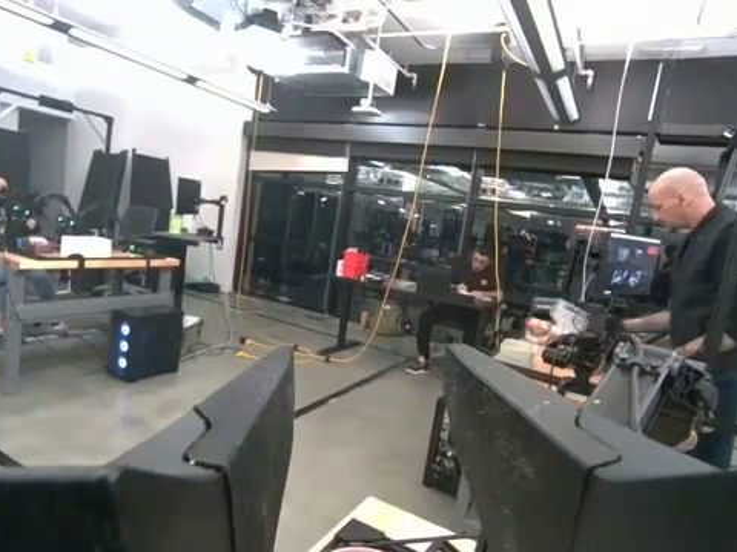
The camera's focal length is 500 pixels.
Say which is more distant from the camera: pixel (106, 281) or pixel (472, 327).
Pixel (472, 327)
What's the as-the-crow-flies distance from pixel (696, 31) to pixel (106, 281)?
About 16.3 ft
Is pixel (459, 319) at a shallower depth than pixel (168, 400)?
No
